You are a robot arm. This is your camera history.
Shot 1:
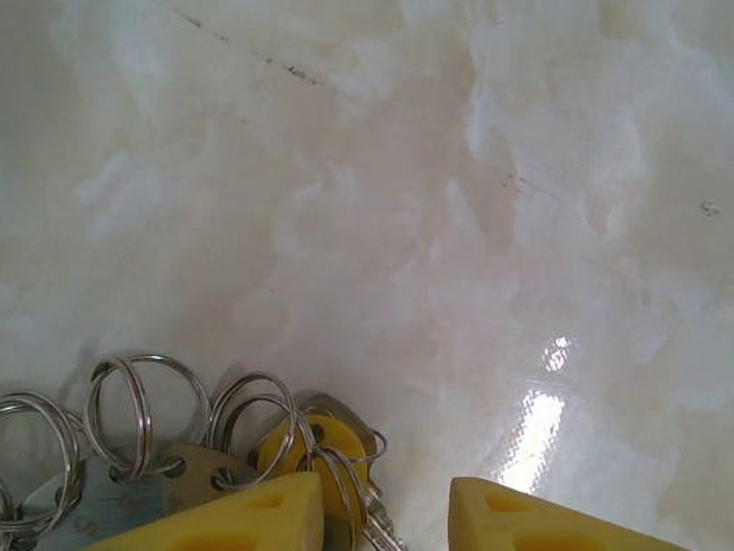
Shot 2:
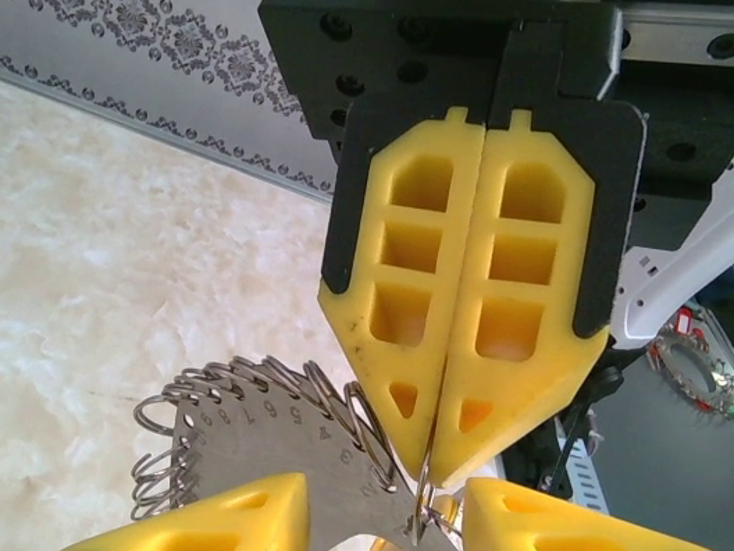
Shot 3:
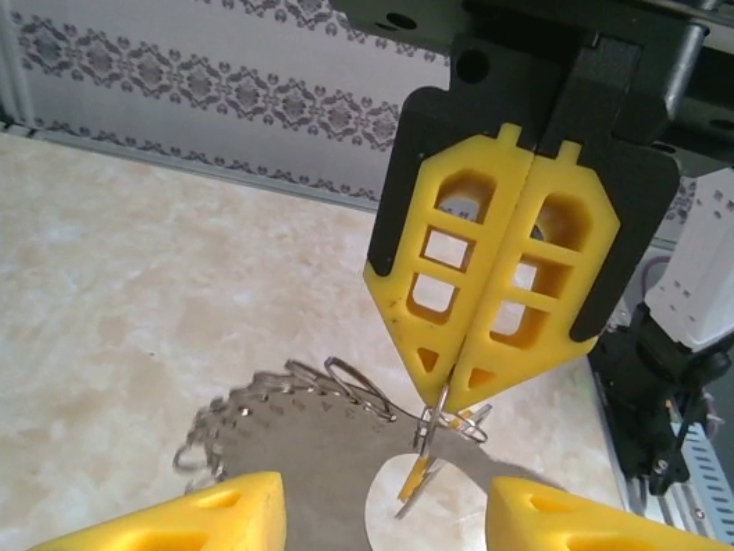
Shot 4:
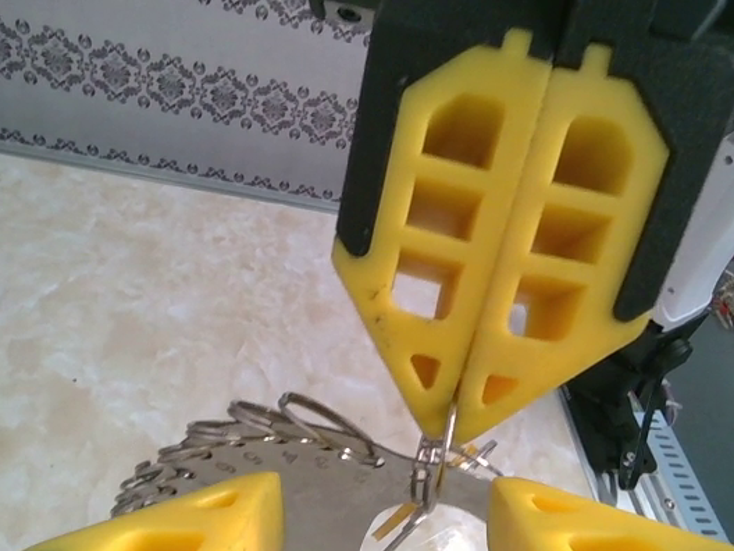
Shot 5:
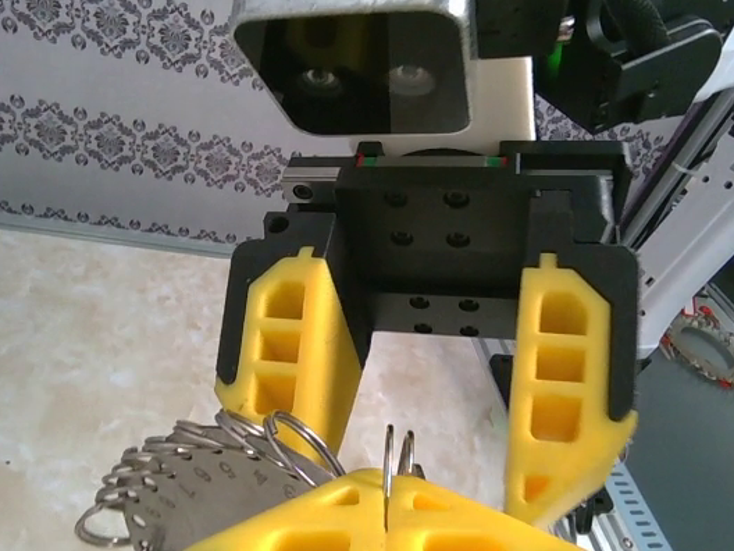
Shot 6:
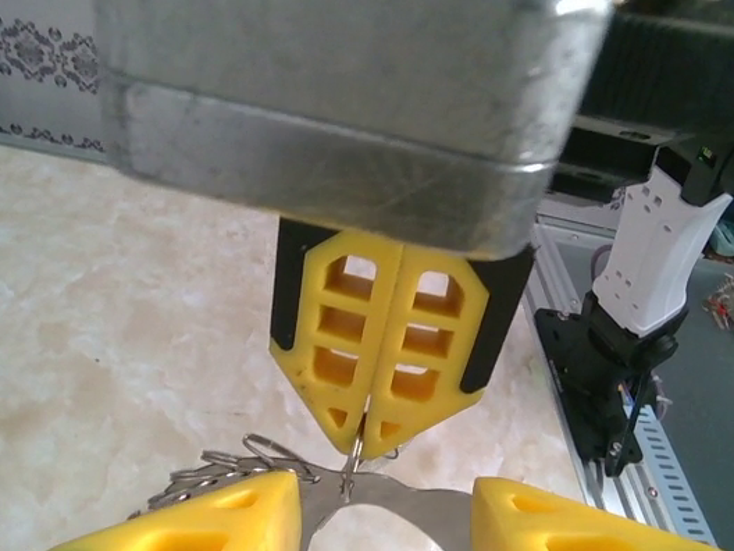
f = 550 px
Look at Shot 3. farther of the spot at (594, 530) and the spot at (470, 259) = the spot at (470, 259)
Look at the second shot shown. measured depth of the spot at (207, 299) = 47.9 cm
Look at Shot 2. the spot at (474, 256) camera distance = 9.4 cm
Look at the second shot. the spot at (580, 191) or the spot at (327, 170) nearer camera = the spot at (580, 191)
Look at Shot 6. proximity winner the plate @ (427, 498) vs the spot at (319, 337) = the spot at (319, 337)
